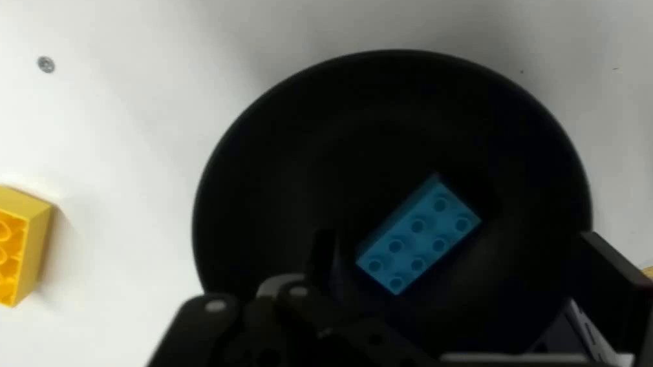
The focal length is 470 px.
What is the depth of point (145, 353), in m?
0.305
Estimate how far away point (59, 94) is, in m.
0.239
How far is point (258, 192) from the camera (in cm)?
23.2
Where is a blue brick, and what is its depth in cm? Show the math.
Location: (419, 236)
Opposite edges: (374, 280), (457, 197)
Size in pixels = sqrt((457 - 374)^2 + (280 - 197)^2) = 117 px
Real size ≈ 6.0 cm
Depth = focal length * real size / size in pixels = 470 * 6.0 / 117 = 24.1 cm
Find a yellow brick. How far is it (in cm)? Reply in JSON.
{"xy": [6, 245], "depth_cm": 25.5}
